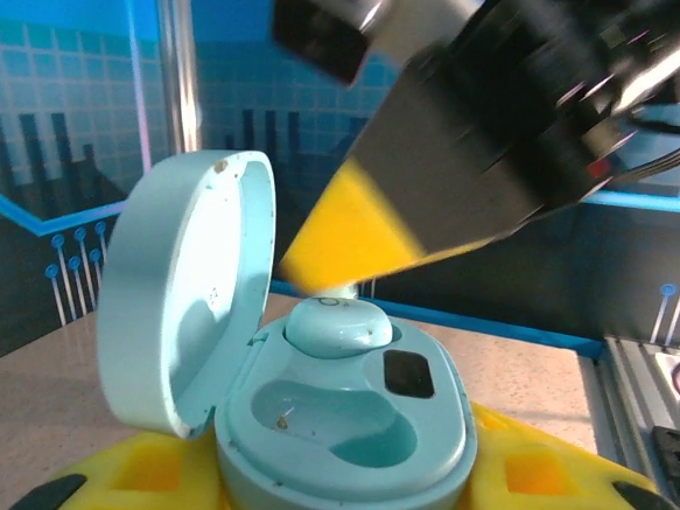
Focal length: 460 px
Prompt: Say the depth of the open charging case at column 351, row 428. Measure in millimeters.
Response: 69

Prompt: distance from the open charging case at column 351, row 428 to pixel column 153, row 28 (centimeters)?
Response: 84.0

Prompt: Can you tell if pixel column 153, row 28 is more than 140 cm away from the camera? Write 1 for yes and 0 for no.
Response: 0

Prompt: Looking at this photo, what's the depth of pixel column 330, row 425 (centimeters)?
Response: 7.0

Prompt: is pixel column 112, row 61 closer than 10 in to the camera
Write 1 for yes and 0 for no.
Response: 0

